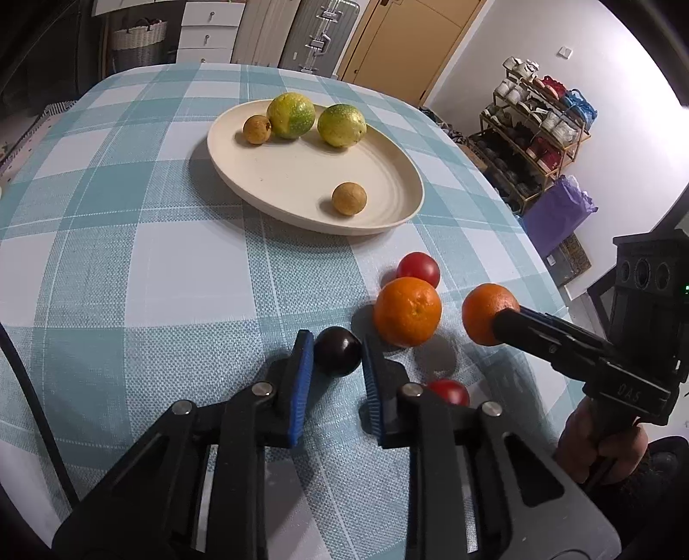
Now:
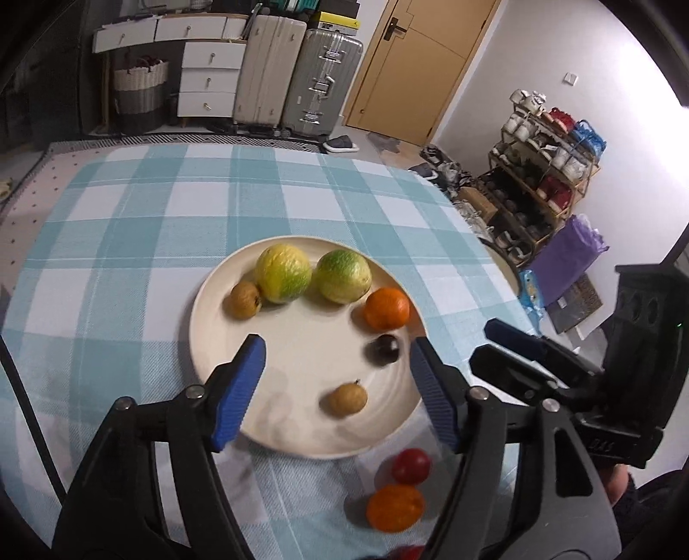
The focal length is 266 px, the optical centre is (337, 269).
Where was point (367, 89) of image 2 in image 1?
[361, 50]
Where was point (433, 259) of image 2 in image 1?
[422, 150]
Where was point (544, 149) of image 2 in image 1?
[534, 112]
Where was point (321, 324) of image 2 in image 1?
[323, 159]
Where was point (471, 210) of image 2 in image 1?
hidden
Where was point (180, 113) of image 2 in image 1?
hidden
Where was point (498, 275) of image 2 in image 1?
[484, 181]
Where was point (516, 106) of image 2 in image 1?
[508, 72]
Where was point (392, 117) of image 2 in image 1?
[386, 78]
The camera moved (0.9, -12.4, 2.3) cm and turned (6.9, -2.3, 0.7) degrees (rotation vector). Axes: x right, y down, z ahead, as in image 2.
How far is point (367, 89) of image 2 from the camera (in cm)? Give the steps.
In image 1: (361, 50)
Lens distortion: too large to triangulate
Depth ≈ 175.1 cm
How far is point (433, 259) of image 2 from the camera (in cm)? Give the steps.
In image 1: (422, 150)
Lens distortion: too large to triangulate
Depth ≈ 35.3 cm
